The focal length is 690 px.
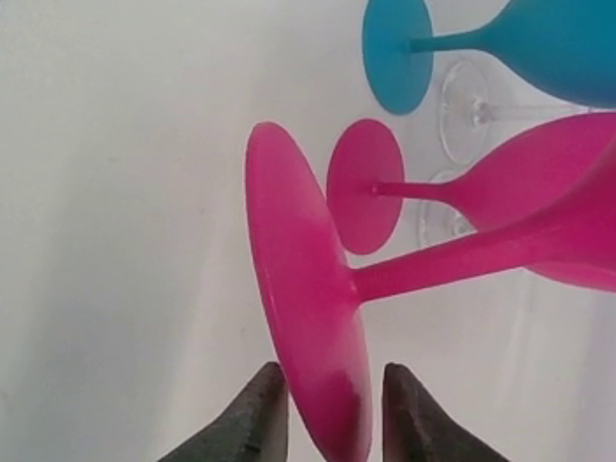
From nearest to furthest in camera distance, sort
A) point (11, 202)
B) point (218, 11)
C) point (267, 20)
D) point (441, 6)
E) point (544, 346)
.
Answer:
point (11, 202) < point (218, 11) < point (267, 20) < point (441, 6) < point (544, 346)

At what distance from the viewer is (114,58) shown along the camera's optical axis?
255mm

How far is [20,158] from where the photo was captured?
0.229m

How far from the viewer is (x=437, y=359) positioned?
0.472 m

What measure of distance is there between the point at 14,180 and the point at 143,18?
0.078m

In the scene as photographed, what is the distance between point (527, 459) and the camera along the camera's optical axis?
0.639 metres

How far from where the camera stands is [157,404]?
0.279 meters

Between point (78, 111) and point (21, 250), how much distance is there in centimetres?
5.2

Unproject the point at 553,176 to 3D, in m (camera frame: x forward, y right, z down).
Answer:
(0.285, 0.103, -0.022)

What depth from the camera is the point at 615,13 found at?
288 mm

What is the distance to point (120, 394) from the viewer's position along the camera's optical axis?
0.869ft

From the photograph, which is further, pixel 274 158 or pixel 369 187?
pixel 369 187

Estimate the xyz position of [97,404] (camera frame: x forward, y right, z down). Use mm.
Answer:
(257, -79, 66)

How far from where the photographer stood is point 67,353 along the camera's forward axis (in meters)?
0.246

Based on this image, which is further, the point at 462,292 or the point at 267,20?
the point at 462,292

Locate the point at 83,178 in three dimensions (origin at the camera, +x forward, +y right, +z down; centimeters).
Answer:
(24.7, -7.8, -1.8)

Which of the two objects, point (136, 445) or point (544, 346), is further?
point (544, 346)

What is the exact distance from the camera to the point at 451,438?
9.7cm

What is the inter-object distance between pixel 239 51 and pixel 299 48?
0.040 meters

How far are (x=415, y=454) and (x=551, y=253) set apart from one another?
5.6 centimetres

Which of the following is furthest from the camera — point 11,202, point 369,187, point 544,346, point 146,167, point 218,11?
point 544,346

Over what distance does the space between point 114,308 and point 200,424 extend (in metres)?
0.072

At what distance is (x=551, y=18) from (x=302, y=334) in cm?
24.6
